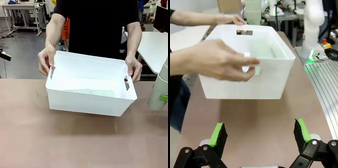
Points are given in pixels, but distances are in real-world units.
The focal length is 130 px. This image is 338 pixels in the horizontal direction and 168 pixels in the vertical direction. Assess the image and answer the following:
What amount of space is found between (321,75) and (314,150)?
2.769 feet

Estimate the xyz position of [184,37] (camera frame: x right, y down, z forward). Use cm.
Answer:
(-79.0, -53.8, 124.2)

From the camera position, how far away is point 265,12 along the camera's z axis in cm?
198.0

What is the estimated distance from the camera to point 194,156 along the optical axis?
82 millimetres

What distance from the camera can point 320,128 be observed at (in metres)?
0.413

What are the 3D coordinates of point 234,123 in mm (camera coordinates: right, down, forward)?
(-75, 154, 472)

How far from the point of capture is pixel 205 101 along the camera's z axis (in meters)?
0.561

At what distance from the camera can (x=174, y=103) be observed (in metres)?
0.606

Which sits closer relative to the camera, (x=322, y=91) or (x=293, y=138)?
(x=293, y=138)

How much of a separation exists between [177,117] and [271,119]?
21.71 inches

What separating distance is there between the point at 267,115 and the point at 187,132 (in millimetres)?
341

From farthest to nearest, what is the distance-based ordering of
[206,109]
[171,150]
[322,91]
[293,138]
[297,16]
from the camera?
[297,16], [171,150], [322,91], [206,109], [293,138]

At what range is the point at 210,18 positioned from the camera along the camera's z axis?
51.7 cm

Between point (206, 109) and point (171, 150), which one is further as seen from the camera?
point (171, 150)

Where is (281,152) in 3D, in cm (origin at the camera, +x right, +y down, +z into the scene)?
(9.5, 22.9, 37.7)

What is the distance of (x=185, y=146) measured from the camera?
16.18 inches

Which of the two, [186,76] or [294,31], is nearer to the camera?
[294,31]

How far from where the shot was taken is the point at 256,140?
416 millimetres

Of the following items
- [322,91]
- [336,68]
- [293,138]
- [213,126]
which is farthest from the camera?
[336,68]

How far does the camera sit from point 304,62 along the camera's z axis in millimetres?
899

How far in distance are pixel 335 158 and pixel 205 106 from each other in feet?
1.811

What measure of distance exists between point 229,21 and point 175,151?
1.601 metres

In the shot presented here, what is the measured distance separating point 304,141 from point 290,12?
2.276 m
